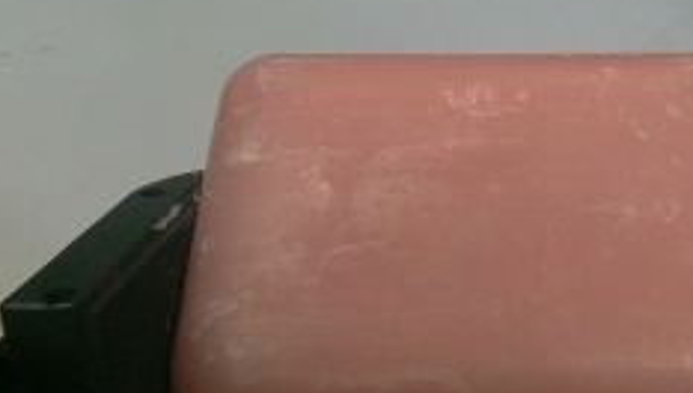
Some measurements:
the depth at the spot at column 572, row 174? Round it. Approximately 0.08 m.
Could you tell me how far apart the spot at column 385, row 370 and the spot at column 453, row 81 really are? Round it. Approximately 0.04 m.
At what distance from the camera does the spot at column 453, row 81 appear? Round it. Approximately 0.08 m.
Who is nearer to the camera, the spot at column 221, row 22 or the spot at column 385, row 370? The spot at column 385, row 370.
